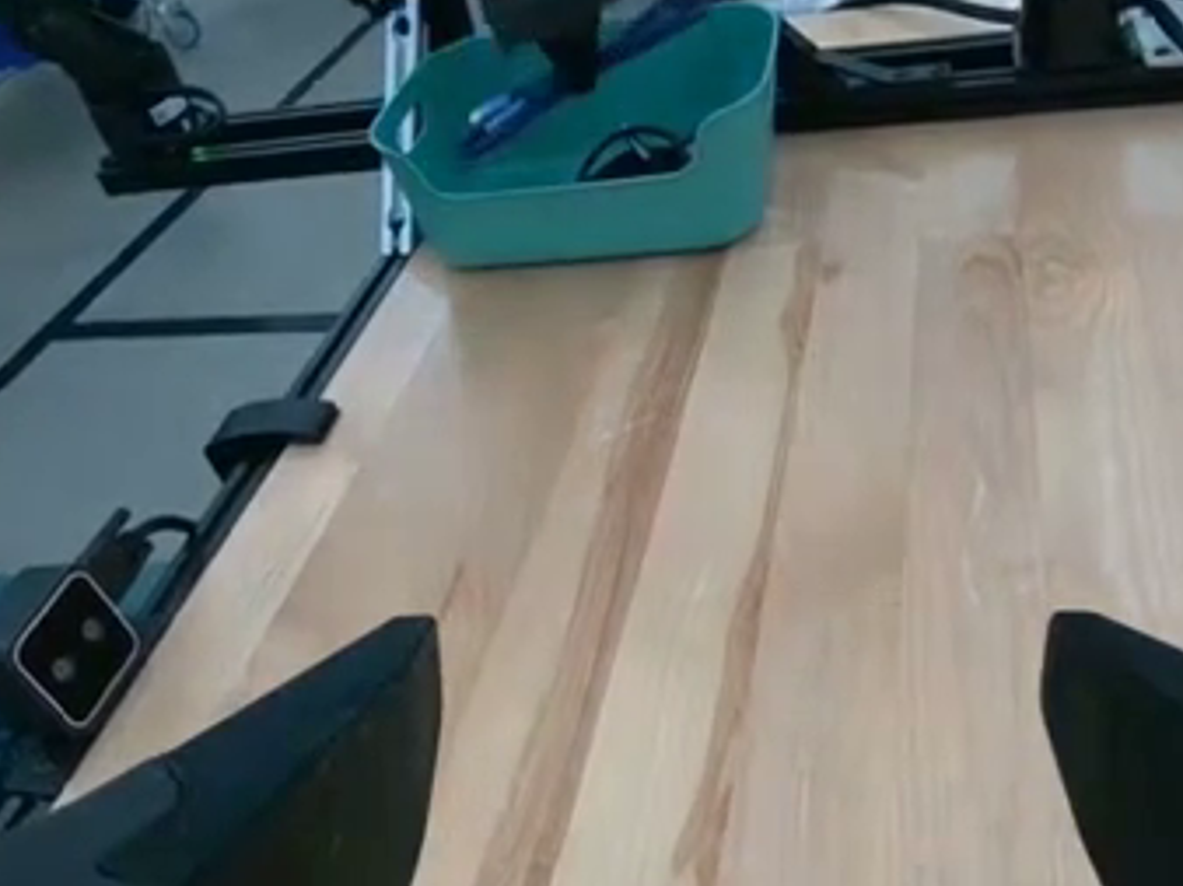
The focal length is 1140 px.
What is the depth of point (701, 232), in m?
0.55
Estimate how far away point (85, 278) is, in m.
2.51
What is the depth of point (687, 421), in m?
0.46
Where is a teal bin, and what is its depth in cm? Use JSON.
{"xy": [509, 211], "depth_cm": 55.3}
